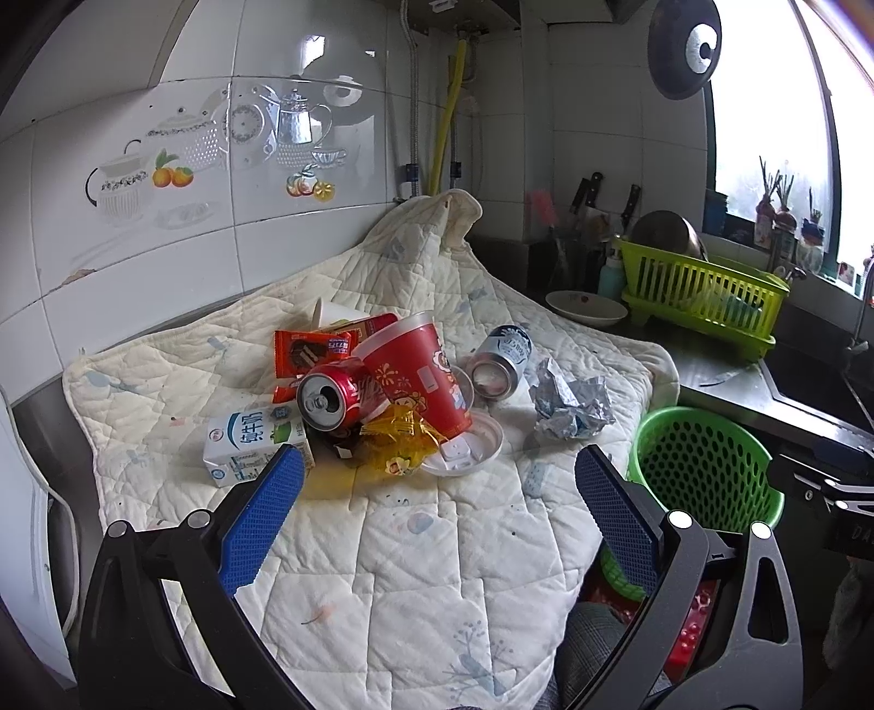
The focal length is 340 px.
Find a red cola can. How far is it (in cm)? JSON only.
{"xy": [341, 392], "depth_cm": 28.6}
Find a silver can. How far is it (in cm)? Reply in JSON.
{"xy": [496, 368], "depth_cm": 38.1}
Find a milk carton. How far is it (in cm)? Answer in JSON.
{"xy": [241, 444], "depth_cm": 26.3}
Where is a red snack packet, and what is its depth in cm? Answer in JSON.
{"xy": [299, 353], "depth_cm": 40.4}
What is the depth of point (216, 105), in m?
0.303
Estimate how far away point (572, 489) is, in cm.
27.6
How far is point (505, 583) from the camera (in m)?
0.200
